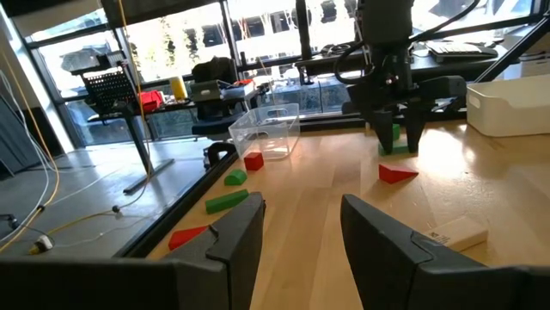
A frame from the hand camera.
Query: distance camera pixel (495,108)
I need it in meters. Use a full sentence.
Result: Pixel (495,108) lies at roughly 0.525 meters from the camera.
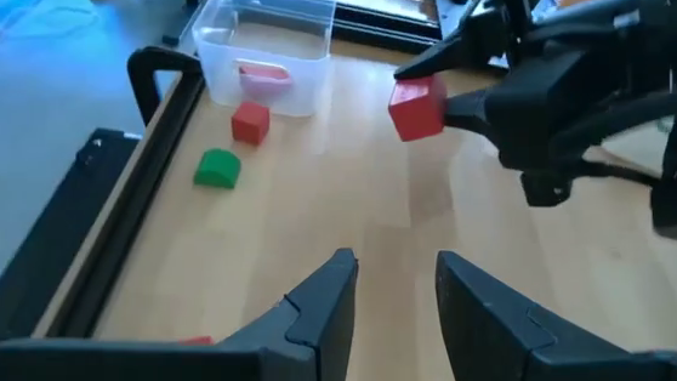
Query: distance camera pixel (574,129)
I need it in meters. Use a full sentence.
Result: Pixel (574,129) lies at roughly 0.184 meters from the camera.
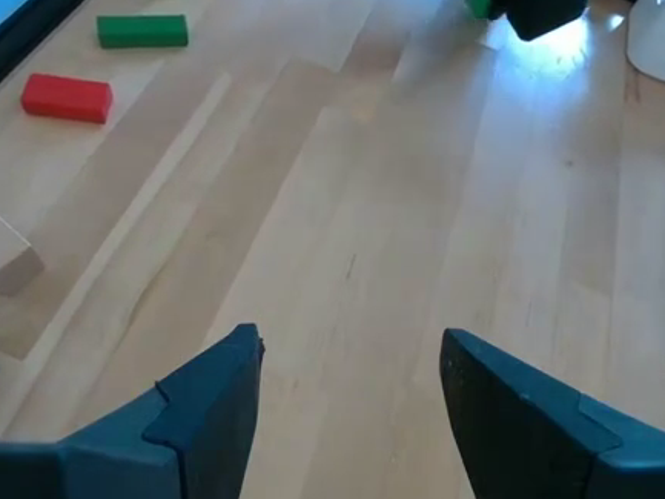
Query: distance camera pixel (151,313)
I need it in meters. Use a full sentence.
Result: Pixel (151,313) lies at roughly 0.324 meters from the camera.
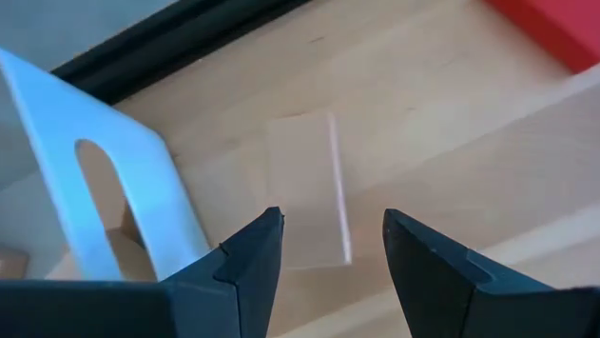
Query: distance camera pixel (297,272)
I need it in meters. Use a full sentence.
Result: Pixel (297,272) lies at roughly 0.152 meters from the camera.
